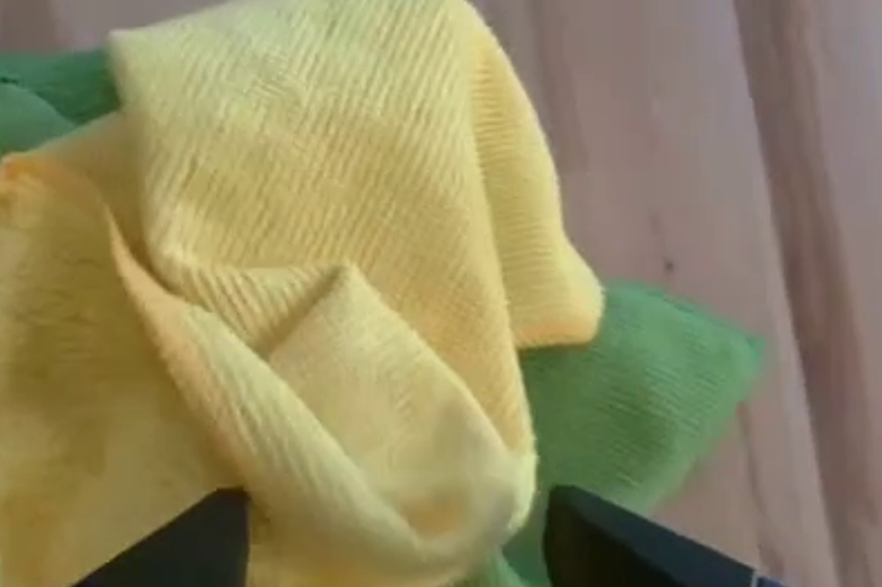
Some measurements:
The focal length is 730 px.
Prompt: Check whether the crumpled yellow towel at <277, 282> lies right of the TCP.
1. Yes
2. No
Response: 2

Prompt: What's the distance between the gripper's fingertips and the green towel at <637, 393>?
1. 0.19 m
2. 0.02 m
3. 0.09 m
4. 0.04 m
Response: 3

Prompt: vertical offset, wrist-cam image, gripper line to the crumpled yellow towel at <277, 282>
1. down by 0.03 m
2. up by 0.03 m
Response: 2

